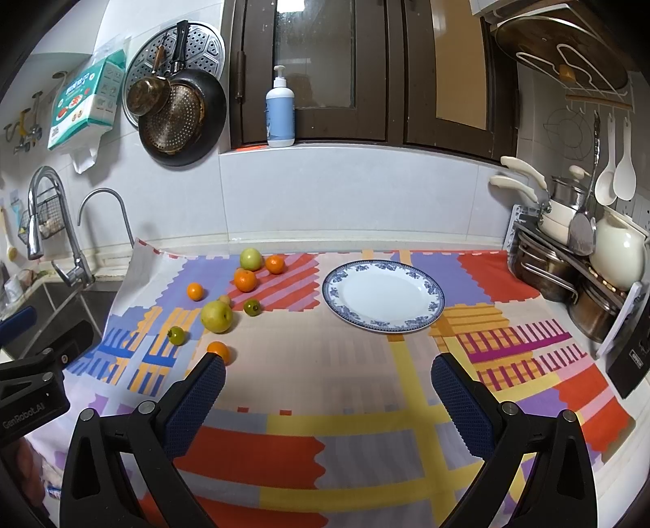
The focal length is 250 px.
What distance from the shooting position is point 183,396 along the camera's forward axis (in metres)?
0.070

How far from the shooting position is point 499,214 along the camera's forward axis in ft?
1.730

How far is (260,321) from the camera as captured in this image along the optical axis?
14.76 inches

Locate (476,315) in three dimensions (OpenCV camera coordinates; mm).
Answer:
(261, 63, 385)

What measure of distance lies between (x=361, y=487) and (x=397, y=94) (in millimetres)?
681

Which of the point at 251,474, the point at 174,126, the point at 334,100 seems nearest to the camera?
the point at 251,474

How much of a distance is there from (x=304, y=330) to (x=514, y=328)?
36.5 cm

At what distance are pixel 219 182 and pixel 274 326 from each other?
33.9 centimetres

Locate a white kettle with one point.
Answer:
(618, 252)

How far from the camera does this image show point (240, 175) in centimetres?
47.3

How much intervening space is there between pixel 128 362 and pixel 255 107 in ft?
1.839

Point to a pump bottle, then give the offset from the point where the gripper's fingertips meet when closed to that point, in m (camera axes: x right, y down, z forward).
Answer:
(280, 114), offset (-0.097, -0.366, 0.285)

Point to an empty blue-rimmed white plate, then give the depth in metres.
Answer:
(435, 309), 0.386 metres

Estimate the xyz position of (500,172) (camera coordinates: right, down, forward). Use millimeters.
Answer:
(423, -265, 468)

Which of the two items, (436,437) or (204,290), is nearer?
(436,437)

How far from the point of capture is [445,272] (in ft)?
1.659

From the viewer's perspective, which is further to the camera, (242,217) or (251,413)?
(242,217)

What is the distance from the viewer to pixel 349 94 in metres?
0.454

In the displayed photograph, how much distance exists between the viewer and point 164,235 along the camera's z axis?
0.530 metres

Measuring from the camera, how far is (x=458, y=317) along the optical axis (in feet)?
1.255
